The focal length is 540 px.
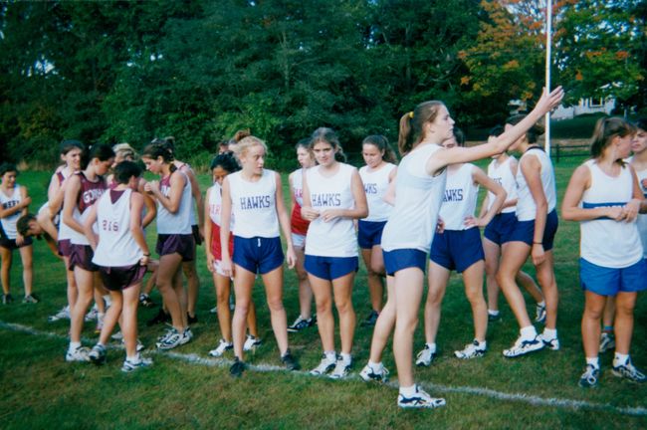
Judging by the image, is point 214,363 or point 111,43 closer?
point 214,363

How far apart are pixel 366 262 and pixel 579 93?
117 ft

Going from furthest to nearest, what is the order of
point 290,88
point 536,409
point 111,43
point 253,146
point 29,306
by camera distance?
point 111,43, point 290,88, point 29,306, point 253,146, point 536,409

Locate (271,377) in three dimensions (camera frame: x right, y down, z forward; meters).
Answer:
(-0.47, 1.47, 4.86)

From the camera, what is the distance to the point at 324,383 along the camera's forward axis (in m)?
4.68

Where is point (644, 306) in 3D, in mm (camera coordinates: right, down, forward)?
(3875, 1099, 6496)

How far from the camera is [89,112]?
41750 millimetres

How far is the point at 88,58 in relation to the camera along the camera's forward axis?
41.1 m

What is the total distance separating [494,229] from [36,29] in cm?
4651

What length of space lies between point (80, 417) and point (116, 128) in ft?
120

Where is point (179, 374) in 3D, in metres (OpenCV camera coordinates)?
(-1.34, 1.49, 5.00)

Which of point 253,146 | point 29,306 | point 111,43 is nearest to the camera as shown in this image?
point 253,146

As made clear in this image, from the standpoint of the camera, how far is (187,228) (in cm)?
607

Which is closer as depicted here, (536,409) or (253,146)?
(536,409)

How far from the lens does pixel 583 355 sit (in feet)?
16.5

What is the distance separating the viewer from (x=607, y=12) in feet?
114

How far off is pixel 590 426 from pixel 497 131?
3781mm

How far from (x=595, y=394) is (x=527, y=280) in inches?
79.4

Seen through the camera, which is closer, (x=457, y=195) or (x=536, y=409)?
(x=536, y=409)

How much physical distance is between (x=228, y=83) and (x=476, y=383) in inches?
1174

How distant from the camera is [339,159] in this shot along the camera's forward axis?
6.07 metres

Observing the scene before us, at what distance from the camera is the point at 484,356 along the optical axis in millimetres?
5133

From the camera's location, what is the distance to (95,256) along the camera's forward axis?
202 inches
